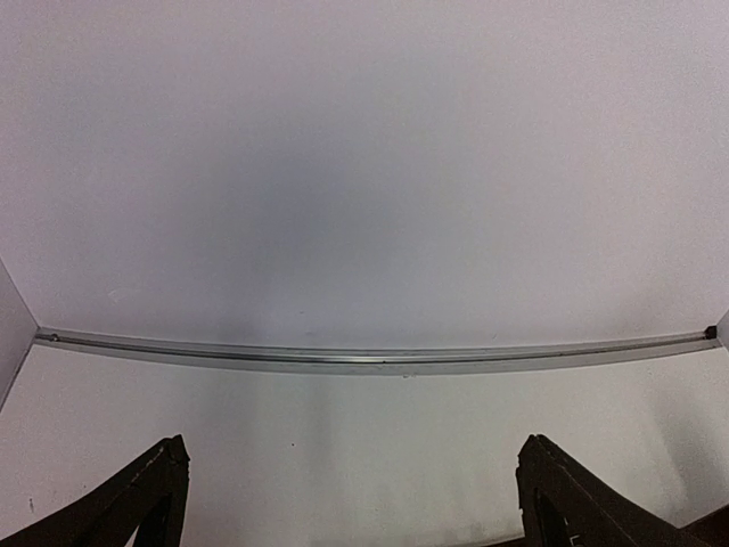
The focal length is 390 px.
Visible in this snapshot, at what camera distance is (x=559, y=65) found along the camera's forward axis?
25.0cm

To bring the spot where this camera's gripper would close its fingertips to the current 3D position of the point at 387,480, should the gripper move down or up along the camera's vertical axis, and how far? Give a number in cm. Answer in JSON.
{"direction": "down", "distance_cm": 14.5}

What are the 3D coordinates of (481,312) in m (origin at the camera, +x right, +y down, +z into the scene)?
(0.147, 0.053, 0.431)

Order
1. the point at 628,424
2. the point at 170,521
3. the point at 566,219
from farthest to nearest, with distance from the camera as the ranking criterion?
the point at 628,424
the point at 566,219
the point at 170,521

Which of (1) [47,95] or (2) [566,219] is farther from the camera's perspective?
(2) [566,219]

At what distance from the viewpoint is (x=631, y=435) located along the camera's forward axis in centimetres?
35.9

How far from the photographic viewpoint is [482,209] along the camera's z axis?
1.112 ft

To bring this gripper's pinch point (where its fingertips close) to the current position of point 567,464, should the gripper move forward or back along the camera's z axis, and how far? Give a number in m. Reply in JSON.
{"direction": "back", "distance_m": 0.019}

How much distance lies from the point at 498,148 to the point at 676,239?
305 mm

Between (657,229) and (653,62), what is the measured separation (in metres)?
0.209

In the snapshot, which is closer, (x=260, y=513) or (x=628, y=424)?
(x=260, y=513)

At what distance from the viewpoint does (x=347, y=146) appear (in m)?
0.295

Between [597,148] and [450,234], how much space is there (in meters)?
0.166

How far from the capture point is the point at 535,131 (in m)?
0.289

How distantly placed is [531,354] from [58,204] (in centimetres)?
58.2

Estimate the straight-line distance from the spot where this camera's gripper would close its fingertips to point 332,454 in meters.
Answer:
0.278

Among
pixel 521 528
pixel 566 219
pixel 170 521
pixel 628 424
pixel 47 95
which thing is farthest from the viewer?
pixel 628 424

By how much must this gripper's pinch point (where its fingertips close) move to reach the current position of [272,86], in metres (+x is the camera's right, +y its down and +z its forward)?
(-0.059, -0.185, 0.165)

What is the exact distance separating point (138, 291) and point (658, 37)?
574 mm

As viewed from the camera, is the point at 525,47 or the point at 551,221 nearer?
the point at 525,47

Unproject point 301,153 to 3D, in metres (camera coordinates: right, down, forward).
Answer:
(-0.042, -0.090, 0.296)

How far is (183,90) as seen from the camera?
0.253 metres

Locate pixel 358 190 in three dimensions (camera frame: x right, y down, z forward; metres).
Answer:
(0.003, -0.064, 0.322)

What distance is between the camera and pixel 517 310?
0.434m

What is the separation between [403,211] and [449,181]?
1.89 inches

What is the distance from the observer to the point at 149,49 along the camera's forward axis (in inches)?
8.95

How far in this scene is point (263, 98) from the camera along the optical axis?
264 mm
